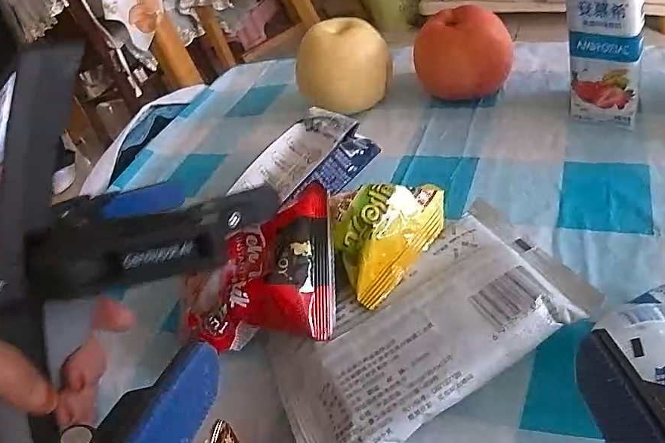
1. Which of the red apple or the flat white wrapper at pixel [419, 345] could a straight wire from the camera reach using the shorter length?
The flat white wrapper.
2. If this scene were split into depth-ordered layers for compositing, would the layer for the flat white wrapper at pixel [419, 345] sit below the layer for the red apple?
No.
3. Measured horizontally, which side edge of the photo is a shorter distance from the drink carton at pixel [605, 28]: right or left?
Right.
